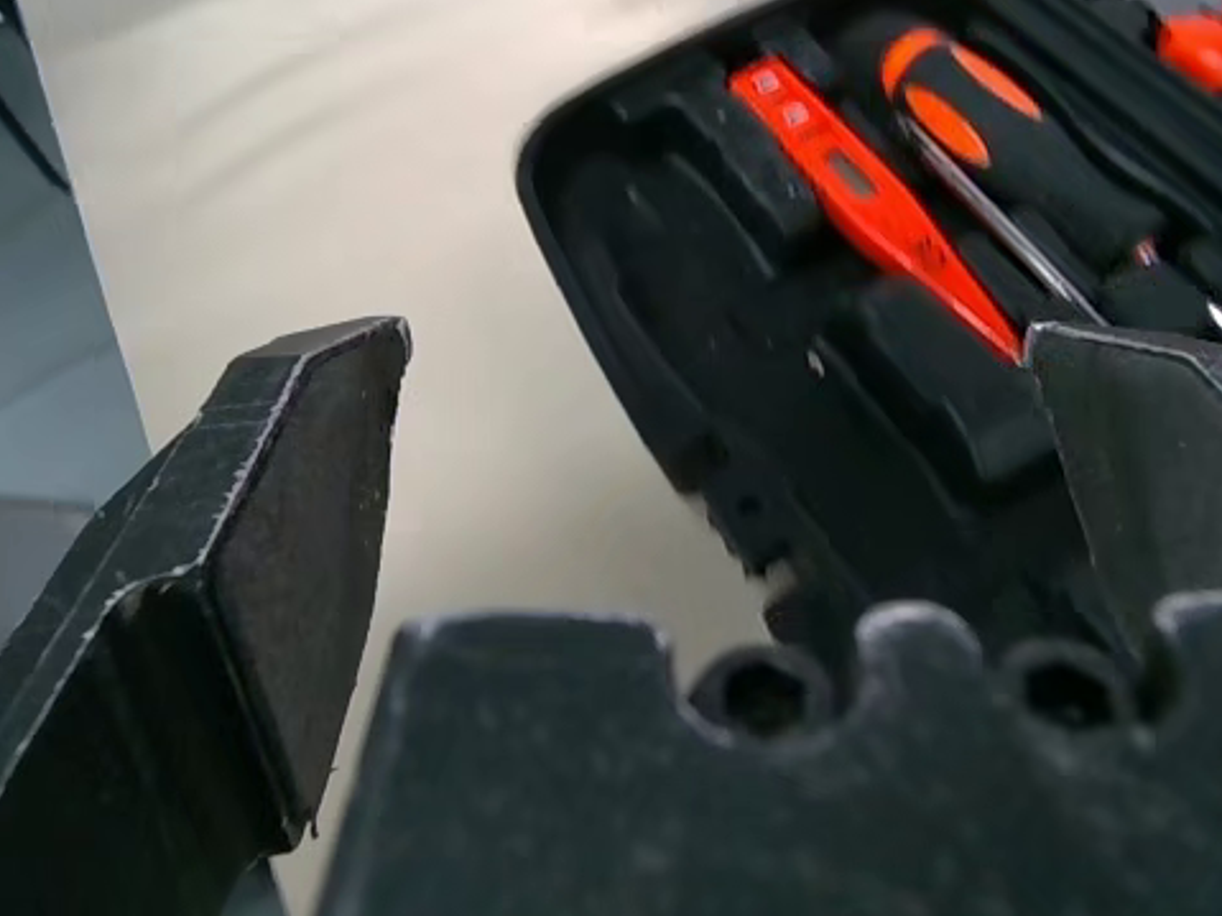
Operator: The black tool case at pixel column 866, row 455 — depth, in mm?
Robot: Looks like 213 mm.
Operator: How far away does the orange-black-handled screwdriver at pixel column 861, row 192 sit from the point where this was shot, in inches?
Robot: The camera is 9.4 in from the orange-black-handled screwdriver at pixel column 861, row 192.
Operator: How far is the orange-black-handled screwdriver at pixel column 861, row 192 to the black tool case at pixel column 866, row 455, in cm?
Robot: Just about 6.4 cm.
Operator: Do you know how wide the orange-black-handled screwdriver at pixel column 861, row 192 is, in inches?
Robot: I'd say 0.7 in.
